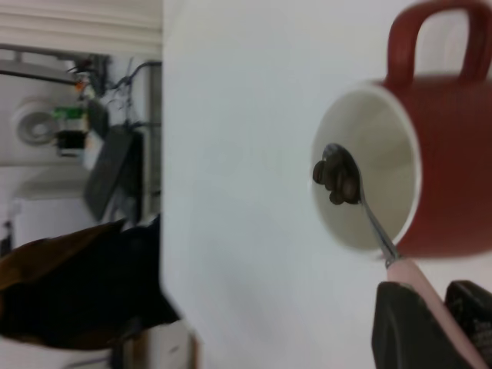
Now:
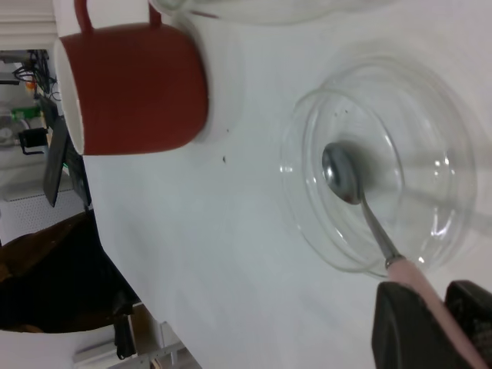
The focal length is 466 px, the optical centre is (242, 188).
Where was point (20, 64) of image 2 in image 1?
[73, 63]
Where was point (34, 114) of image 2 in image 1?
[77, 116]
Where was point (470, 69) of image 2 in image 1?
out of view
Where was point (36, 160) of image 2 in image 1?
[65, 160]
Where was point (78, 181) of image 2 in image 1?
[126, 199]
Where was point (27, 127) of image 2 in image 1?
[63, 126]
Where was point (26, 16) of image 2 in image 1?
[134, 22]
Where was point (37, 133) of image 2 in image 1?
[76, 135]
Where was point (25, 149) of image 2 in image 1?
[62, 150]
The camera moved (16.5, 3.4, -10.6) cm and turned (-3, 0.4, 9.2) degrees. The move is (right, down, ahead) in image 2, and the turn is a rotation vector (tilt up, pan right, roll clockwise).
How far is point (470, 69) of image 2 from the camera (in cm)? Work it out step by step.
In image 1: out of view, so can't triangulate
Depth ≈ 15.0 cm
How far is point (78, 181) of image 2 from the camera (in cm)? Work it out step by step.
In image 1: (126, 199)
Lens distortion: small
Without the rotation = (126, 199) rotated by (3, -0.4, -9.2) degrees = (124, 193)
Parallax in x = 124 - 78 = 46 px
Pixels from centre = 124 - 242 = -118 px
Depth = (focal length · move right - pixels from centre · move ahead) / parallax = (466 · 16.5 - (-118) · (-10.6)) / 46 = (7689 - 1250.8) / 46 = 6438.2 / 46 = 140.0 cm
